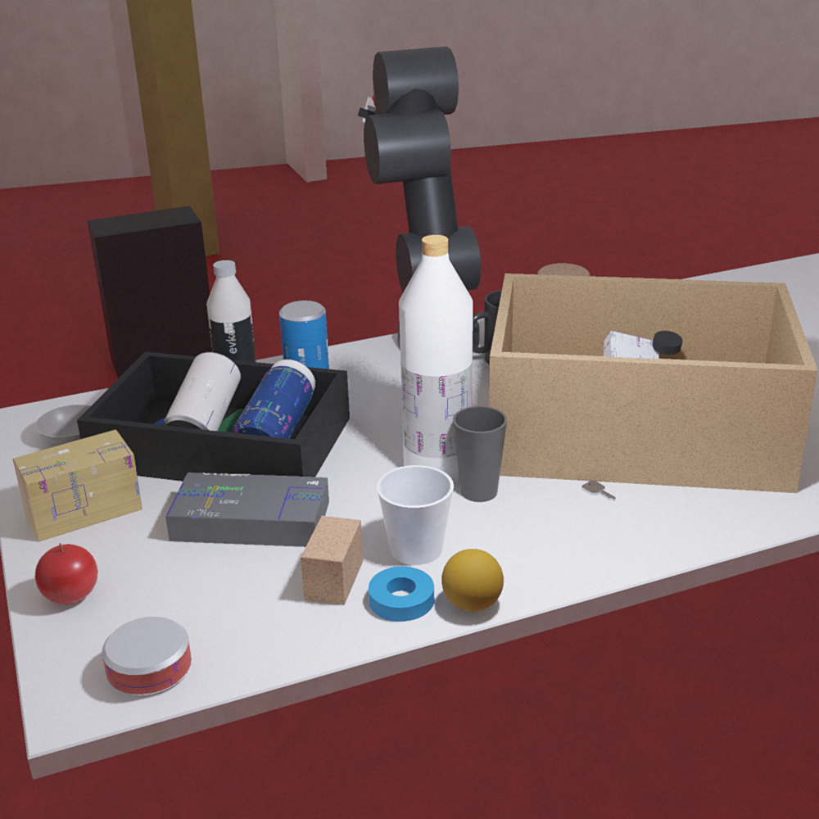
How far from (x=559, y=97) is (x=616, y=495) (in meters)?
3.77

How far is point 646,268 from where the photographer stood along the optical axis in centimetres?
363.3

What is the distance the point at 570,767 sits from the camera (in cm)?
181.2

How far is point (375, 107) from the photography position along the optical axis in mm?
1773

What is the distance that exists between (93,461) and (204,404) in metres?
0.16

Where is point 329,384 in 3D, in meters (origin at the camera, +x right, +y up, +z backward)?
(-0.109, 0.034, -1.541)

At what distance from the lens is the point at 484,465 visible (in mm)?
1350

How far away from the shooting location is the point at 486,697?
195.5cm

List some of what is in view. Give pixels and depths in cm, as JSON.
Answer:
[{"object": "box", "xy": [332, 560], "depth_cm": 119.0}, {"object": "bowl", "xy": [61, 423], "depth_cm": 156.0}]

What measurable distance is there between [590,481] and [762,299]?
0.37 metres

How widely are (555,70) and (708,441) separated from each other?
3.73 meters

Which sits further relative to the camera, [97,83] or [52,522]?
[97,83]

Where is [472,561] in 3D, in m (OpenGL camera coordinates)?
(0.066, -0.158, -1.171)

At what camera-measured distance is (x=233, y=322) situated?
1591 mm

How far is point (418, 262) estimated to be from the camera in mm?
1646

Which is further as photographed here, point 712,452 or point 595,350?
point 595,350

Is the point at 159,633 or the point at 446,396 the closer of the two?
the point at 159,633

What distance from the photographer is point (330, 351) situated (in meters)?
1.76
